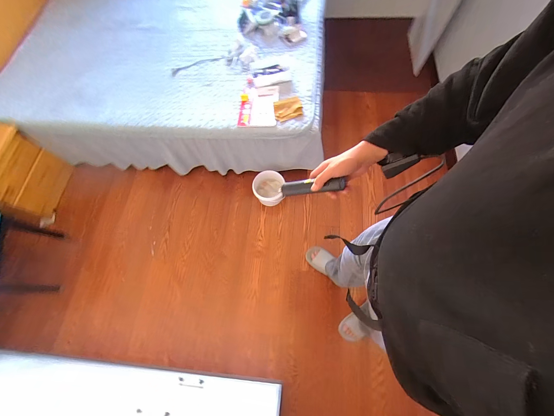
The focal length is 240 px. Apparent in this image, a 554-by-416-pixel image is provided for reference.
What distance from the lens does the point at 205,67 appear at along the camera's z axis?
1.48 m

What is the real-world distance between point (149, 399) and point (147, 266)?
730 millimetres

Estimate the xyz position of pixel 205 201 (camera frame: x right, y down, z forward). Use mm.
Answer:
(-478, -43, 1588)

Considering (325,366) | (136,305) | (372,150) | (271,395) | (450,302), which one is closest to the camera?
(450,302)

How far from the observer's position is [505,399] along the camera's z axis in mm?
183

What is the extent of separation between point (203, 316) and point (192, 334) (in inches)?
4.30

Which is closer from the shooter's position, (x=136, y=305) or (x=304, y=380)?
(x=304, y=380)

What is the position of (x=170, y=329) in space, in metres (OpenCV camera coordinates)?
(-0.604, 0.691, 1.358)

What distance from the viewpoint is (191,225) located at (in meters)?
1.55

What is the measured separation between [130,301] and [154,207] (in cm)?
58.8

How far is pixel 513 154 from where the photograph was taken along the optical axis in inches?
8.27

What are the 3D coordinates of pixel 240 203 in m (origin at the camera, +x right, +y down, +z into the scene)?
(-0.246, -0.030, 1.609)

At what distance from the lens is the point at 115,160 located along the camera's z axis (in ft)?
5.06

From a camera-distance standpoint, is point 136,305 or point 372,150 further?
point 136,305

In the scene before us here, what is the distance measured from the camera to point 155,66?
151.7cm

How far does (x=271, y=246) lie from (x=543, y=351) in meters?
1.33

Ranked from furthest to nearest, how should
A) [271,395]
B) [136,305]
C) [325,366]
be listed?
[136,305] > [325,366] > [271,395]

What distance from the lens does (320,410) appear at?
118.3cm

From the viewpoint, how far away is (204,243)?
1507mm

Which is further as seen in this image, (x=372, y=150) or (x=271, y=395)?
(x=271, y=395)

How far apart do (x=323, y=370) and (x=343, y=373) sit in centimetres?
10.7

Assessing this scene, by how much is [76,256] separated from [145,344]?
0.71 metres

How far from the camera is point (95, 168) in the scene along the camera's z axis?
61.18 inches
